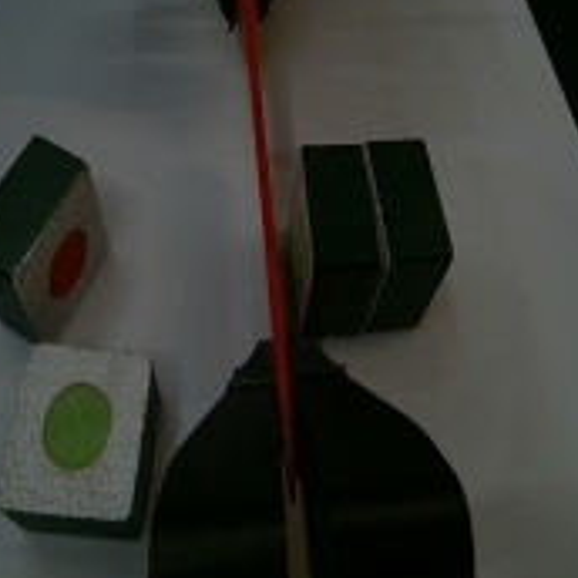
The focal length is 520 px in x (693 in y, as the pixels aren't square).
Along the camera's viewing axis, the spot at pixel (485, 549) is 17 centimeters out.
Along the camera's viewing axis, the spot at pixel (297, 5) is 26 centimeters out.
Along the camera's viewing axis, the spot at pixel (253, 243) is 21 centimeters out.
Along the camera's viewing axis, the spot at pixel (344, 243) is 16 centimeters out.
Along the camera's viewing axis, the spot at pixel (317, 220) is 16 centimeters out.
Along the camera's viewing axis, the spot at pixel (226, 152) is 22 centimeters out.
